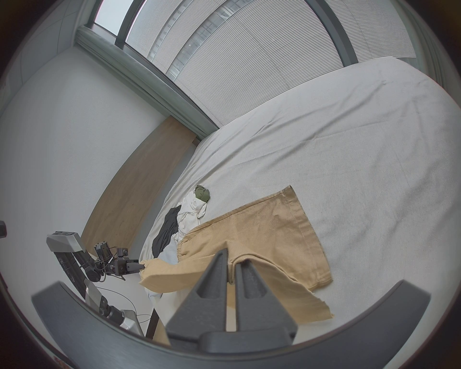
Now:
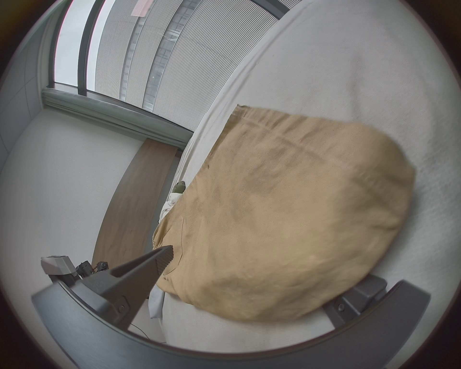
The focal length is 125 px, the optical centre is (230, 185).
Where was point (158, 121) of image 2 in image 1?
[188, 104]
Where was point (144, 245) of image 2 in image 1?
[142, 222]
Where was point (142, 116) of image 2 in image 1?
[174, 93]
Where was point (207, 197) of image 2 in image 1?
[251, 242]
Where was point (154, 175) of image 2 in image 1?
[167, 157]
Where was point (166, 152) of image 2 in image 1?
[184, 136]
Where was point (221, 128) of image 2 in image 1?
[265, 181]
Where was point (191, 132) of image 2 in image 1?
[215, 126]
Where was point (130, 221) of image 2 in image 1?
[134, 194]
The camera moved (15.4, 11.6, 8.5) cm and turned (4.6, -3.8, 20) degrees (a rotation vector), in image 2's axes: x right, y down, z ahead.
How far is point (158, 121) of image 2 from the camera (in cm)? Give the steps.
Match in image 1: (188, 104)
Lens distortion: too large to triangulate
Estimated depth ~ 107.6 cm
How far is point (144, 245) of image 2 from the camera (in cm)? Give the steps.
Match in image 1: (142, 222)
Lens distortion: too large to triangulate
Estimated depth ~ 78.2 cm
